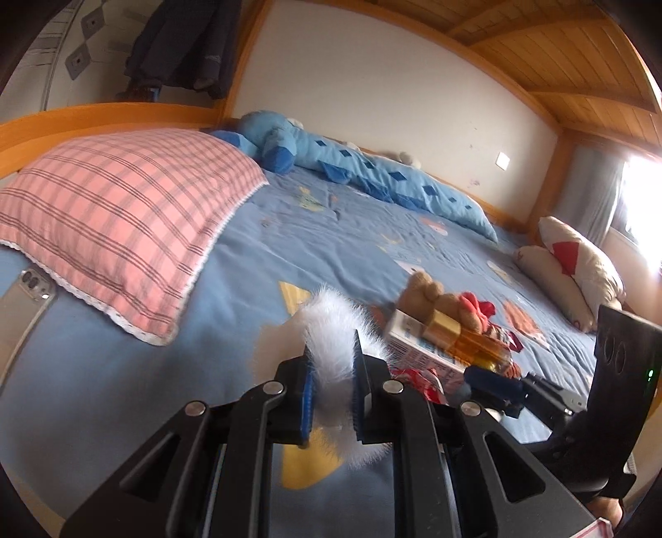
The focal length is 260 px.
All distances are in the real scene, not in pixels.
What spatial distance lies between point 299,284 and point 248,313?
0.090m

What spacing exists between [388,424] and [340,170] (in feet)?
3.545

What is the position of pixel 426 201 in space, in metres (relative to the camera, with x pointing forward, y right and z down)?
(1.094, 0.440, -0.350)

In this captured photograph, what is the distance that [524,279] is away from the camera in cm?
85.2

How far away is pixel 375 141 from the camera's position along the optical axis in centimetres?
113.8

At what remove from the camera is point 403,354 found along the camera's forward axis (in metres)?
0.254

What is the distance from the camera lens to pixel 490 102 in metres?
1.001

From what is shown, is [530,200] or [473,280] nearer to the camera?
[473,280]

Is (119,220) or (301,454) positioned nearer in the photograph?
(301,454)

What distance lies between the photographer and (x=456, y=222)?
45.85 inches

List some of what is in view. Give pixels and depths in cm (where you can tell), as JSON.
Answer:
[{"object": "phone", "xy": [25, 301]}, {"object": "long blue plush", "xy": [352, 165], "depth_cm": 103.2}, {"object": "white fluffy ball", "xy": [331, 326]}, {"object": "pink plaid pillow", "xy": [111, 219]}]

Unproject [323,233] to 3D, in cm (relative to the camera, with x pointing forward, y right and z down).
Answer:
(53.5, -1.8, -9.2)

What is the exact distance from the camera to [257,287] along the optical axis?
0.288 meters

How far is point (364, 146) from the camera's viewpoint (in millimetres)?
1148

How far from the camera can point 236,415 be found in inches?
2.44

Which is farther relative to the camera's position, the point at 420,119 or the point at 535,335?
the point at 420,119

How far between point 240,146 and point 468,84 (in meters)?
1.248

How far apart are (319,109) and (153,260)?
1163 millimetres
